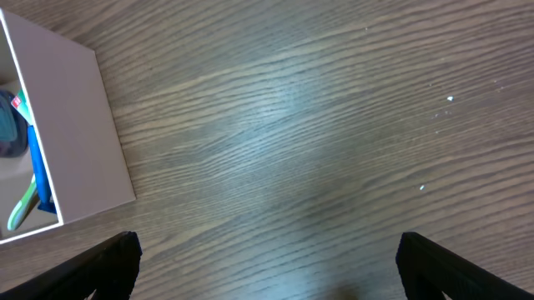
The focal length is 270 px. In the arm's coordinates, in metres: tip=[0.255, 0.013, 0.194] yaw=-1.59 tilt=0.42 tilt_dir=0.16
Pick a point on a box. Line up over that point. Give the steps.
Box: pixel (48, 66)
Where the gripper would land: (280, 177)
Gap right in the picture ~ -0.211 m
Gap up in the picture ~ 0.107 m
Picture right, in the arm's axes = (cos(yaw), sin(yaw)) = (cos(-1.59), sin(-1.59)) = (-0.019, -1.000)
Picture up, in the arm's axes = (-sin(yaw), cos(yaw)) = (1.000, -0.019)
Move = gap right * picture right + gap up * picture up = -0.211 * (-0.019, -1.000) + 0.107 * (1.000, -0.019) = (0.111, 0.209) m
Goal = tip + move = (0.255, 0.013) + (0.111, 0.209) = (0.366, 0.222) m
Distance to move = sqrt(0.111**2 + 0.209**2) = 0.237 m
Lined up before the move (within 0.02 m)? 0.237 >= 0.02, so no
